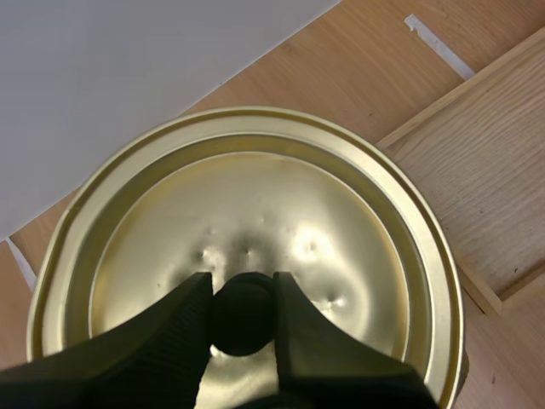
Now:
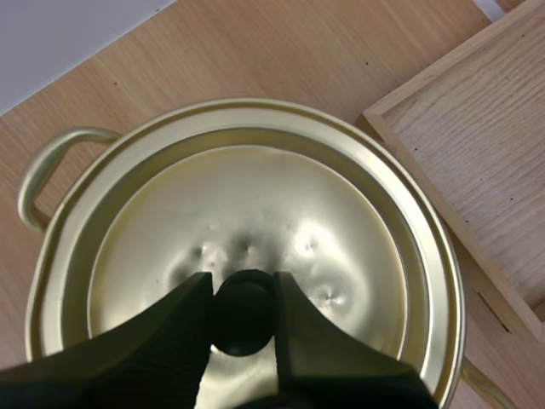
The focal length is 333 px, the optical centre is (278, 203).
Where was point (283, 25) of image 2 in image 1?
[309, 89]
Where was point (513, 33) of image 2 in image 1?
[479, 90]
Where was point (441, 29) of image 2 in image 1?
[426, 87]
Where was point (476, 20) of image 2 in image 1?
[453, 80]
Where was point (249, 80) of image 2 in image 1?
hidden
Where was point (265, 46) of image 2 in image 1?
[296, 105]
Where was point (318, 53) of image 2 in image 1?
[334, 108]
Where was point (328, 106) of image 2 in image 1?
hidden
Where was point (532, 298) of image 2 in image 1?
[500, 286]
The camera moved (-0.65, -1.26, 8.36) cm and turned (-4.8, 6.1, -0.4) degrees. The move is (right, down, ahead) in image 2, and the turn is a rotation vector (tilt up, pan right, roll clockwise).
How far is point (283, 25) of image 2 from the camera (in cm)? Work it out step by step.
In image 1: (309, 89)
Lens distortion: small
With the camera's turn undone = (309, 89) rotated by (4.8, -6.1, 0.4) degrees = (275, 58)
Shift in y = 58 − 25 = 33 px
Pixels from centre = 58 − 203 = -145 px
Depth = (focal length × move down − pixels from centre × move ahead) ÷ shift = (333 × (-1.26) − (-145) × 8.36) ÷ 33 = (-419.58 − (-1212.2)) ÷ 33 = 792.62 ÷ 33 = 24.0 cm
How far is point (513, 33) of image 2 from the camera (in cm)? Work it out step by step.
In image 1: (479, 90)
Lens distortion: small
With the camera's turn undone = (479, 90) rotated by (4.8, -6.1, 0.4) degrees = (440, 67)
Shift in x = 440 − 513 = -73 px
Pixels from centre = 440 − 278 = 162 px
Depth = (focal length × move right − pixels from centre × move ahead) ÷ shift = (333 × (-0.65) − 162 × 8.36) ÷ (-73) = (-216.45 − 1354.32) ÷ (-73) = -1570.77 ÷ (-73) = 21.5 cm
